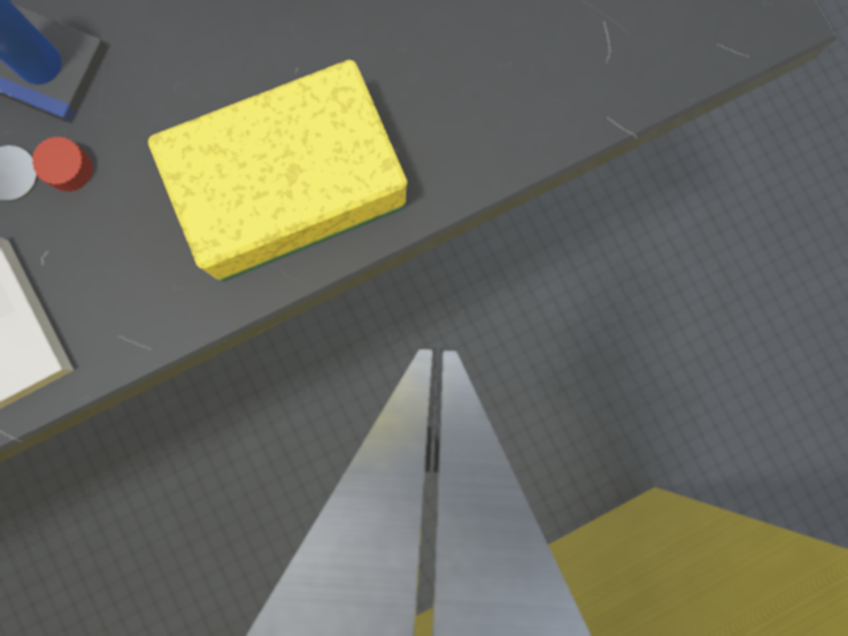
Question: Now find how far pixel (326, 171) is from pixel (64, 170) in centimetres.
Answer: 12

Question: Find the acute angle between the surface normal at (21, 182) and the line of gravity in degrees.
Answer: 0

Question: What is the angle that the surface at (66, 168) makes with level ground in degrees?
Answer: 0

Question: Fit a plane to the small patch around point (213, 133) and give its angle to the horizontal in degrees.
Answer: 0

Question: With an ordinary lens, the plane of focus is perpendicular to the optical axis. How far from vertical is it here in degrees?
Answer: 83

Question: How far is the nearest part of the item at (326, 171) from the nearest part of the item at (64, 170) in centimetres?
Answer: 4

